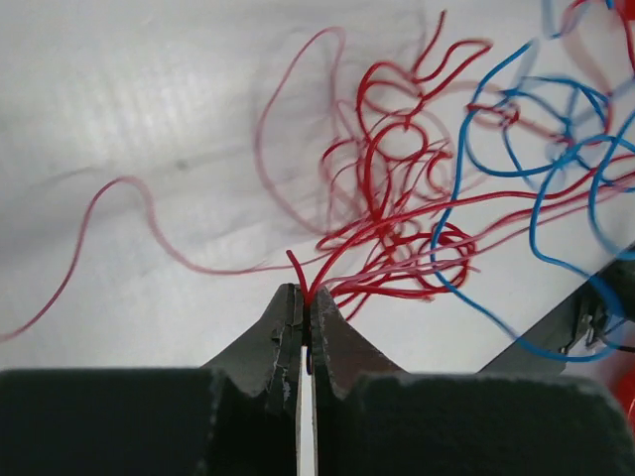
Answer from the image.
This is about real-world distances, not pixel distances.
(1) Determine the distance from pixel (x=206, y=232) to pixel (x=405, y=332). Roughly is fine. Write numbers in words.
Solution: nineteen centimetres
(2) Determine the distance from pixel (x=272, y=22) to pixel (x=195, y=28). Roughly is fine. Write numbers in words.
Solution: four centimetres
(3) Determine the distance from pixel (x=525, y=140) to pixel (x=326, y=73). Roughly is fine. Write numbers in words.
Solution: twenty-two centimetres
